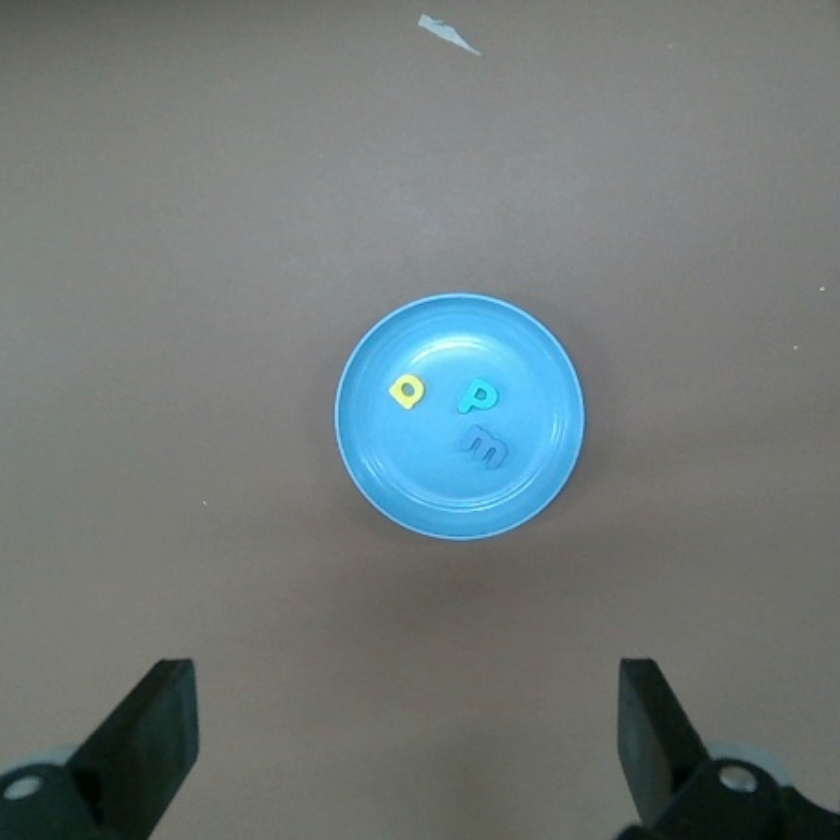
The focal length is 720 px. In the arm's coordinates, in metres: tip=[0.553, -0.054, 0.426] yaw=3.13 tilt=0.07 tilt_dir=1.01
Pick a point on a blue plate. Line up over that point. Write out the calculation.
Blue plate: pixel (459, 409)
Spot straight below the gripper: (462, 403)
Offset right in the image ≈ -0.002 m
Offset up in the image ≈ -0.005 m
Image right, in the arm's axes = (cos(yaw), sin(yaw)) = (cos(3.13), sin(3.13)) = (-1.000, 0.012)
Image up, in the arm's axes = (-sin(yaw), cos(yaw)) = (-0.012, -1.000)
Move = offset right × image right + offset up × image up = -0.002 × (-1.000, 0.012) + (-0.005) × (-0.012, -1.000) = (0.002, 0.005) m
Goal = tip + move = (0.553, -0.054) + (0.002, 0.005) = (0.555, -0.049) m
Distance to move = √(0.002² + 0.005²) = 0.005 m
Lined up before moving (within 0.02 m)? 0.005 < 0.02, so yes
